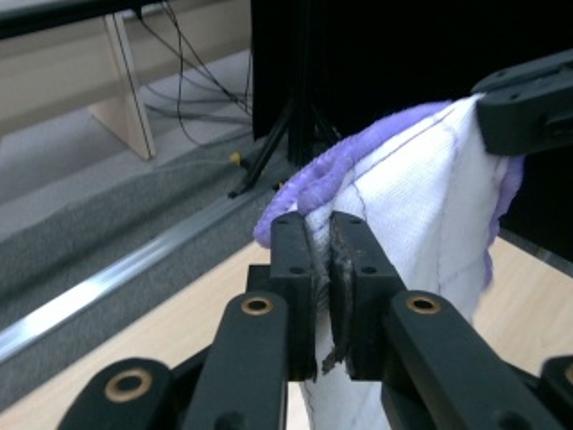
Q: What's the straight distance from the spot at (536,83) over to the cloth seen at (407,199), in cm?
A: About 6.6 cm.
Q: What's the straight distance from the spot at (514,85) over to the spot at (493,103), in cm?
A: About 1.6 cm.
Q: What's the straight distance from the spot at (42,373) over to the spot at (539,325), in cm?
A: About 114.3 cm.
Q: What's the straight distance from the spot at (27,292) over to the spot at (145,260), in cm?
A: About 35.9 cm.
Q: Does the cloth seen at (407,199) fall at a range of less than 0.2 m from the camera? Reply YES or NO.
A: YES.
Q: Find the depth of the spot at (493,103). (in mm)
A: About 133 mm.
